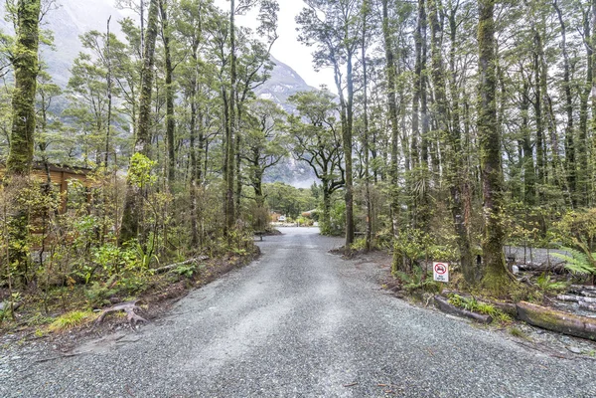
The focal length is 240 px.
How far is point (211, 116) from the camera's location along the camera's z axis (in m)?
15.9

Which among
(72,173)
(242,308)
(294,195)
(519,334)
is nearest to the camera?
(519,334)

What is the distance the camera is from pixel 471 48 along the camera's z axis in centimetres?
612

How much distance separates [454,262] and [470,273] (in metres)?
1.75

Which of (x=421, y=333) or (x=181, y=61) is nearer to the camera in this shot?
(x=421, y=333)

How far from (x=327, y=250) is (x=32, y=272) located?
31.6 feet

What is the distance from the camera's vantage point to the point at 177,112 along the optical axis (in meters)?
13.8

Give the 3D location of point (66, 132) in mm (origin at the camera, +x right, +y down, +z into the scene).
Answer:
(-13011, -3705, 13367)

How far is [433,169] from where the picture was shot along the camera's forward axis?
573 centimetres

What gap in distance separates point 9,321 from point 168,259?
133 inches

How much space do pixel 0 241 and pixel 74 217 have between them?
82cm

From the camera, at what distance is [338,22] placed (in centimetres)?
1089

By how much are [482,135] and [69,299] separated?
7.85 meters

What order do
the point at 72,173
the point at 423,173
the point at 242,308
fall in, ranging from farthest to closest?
the point at 72,173 → the point at 423,173 → the point at 242,308

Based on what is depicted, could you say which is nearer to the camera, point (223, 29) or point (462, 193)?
point (462, 193)

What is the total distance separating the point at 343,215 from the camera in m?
17.4

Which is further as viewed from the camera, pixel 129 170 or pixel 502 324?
pixel 129 170

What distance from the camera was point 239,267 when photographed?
774 centimetres

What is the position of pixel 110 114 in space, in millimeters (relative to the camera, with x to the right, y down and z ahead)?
(-10497, -4706, 13359)

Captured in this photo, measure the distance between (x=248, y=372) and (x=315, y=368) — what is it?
0.66 metres

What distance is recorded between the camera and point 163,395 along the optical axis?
6.55 feet

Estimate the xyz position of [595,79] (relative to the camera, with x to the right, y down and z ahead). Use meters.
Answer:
(7.49, -3.01, 6.00)

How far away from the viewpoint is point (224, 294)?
500 cm
